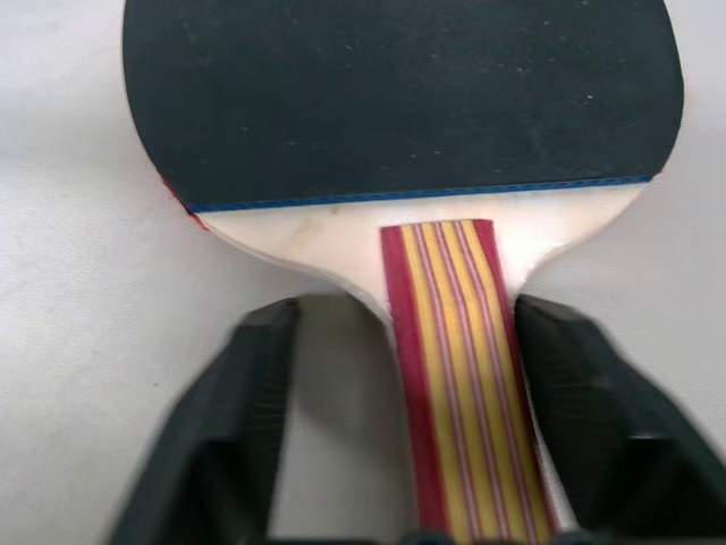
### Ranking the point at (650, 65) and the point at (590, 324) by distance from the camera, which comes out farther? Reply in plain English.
That's the point at (650, 65).

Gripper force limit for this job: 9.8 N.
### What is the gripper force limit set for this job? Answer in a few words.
9.8 N

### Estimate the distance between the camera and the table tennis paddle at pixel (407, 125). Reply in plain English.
Looks like 105 millimetres.

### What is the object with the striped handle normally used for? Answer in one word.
Sport

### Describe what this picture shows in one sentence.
A table tennis paddle with a dark rubber face and a red and yellow striped handle lies on a light grey surface, with its handle between two black gripper fingers.

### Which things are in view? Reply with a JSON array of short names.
["table tennis paddle", "black gripper fingers", "light grey surface"]

